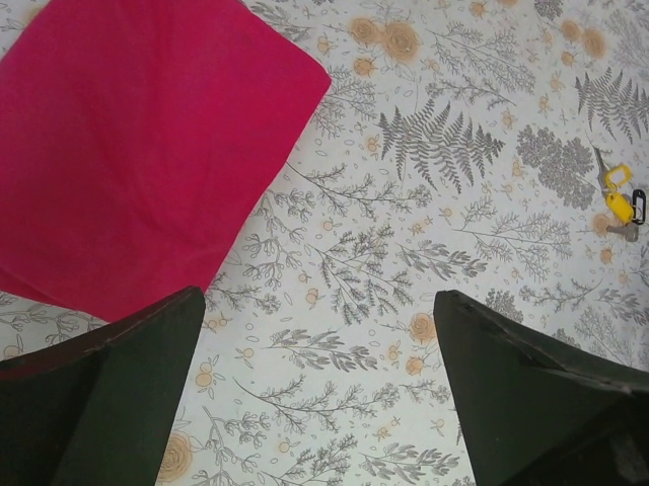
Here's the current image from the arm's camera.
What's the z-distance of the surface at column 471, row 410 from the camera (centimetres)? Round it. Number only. 12
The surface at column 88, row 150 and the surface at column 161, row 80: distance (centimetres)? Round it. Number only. 8
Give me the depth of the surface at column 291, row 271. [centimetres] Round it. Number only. 36
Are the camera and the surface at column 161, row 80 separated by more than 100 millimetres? yes
